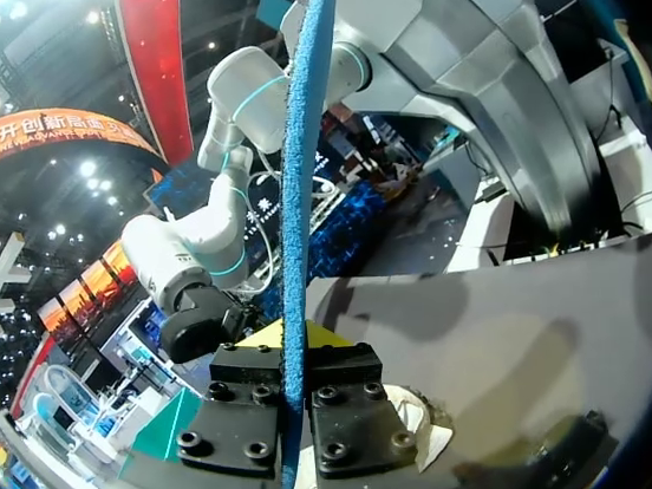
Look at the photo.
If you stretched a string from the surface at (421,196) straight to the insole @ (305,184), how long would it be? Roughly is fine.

3.2 metres

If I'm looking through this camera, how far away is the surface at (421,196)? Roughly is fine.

2.9 metres

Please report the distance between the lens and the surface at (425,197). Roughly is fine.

2.8 metres

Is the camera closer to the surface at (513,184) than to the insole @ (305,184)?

No

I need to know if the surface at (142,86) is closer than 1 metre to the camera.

No

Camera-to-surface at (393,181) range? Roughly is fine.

3.6 metres

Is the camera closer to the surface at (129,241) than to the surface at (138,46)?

Yes

